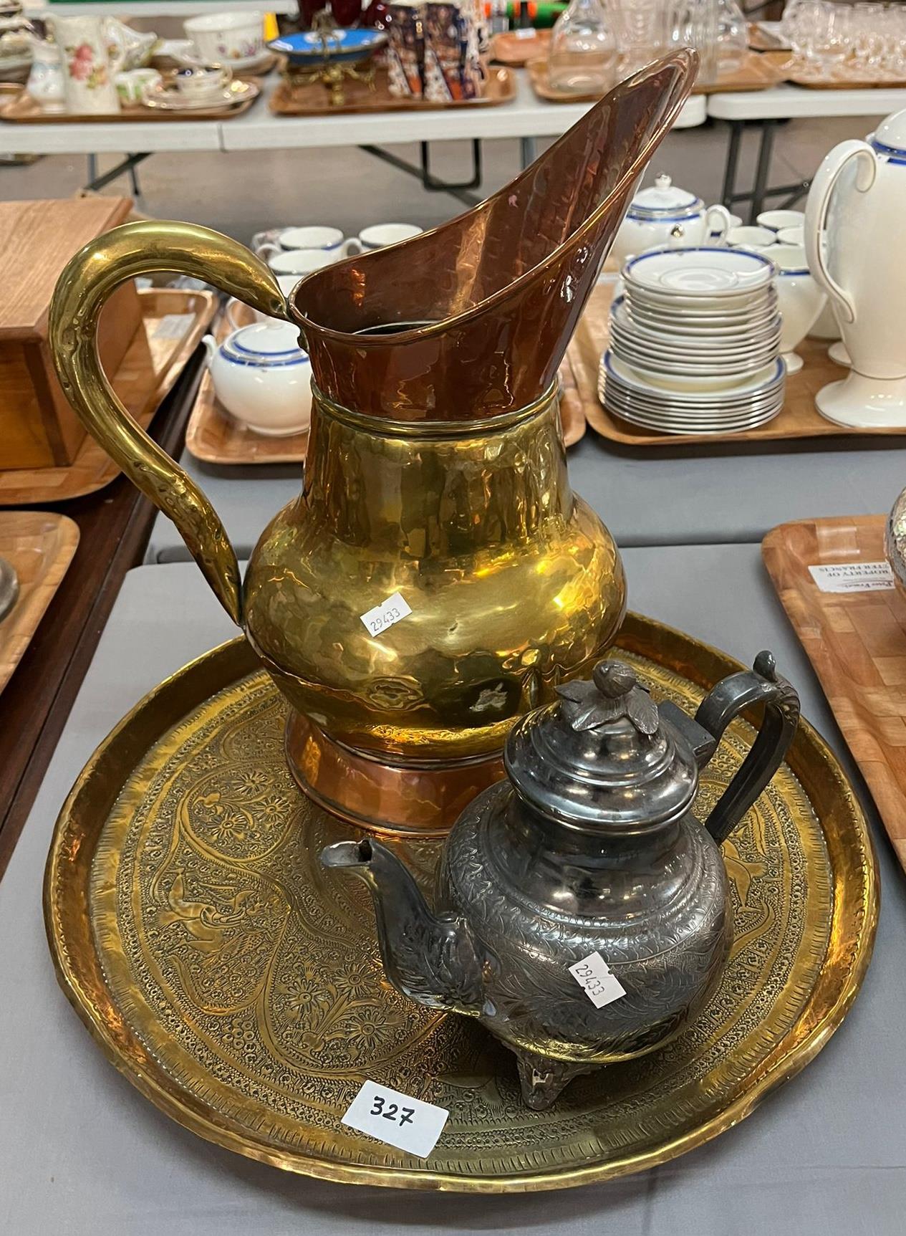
Q1. How wide is the pile of white saucer @ (695, 341) from the gripper's point of view, in centimetres? A rough figure will do.
A1. I'd say 16 centimetres.

Q2. How wide is the kettle lid @ (604, 757) from the gripper's point of view, in centimetres? A rough figure will do.
A2. I'd say 9 centimetres.

Q3. How wide is the brass circular tray @ (316, 999) from the gripper's point of view, in centimetres? A rough figure will do.
A3. I'd say 44 centimetres.

Q4. Okay, and how long is the silver metal kettle, in centimetres? A rough figure will do.
A4. Somewhere around 22 centimetres.

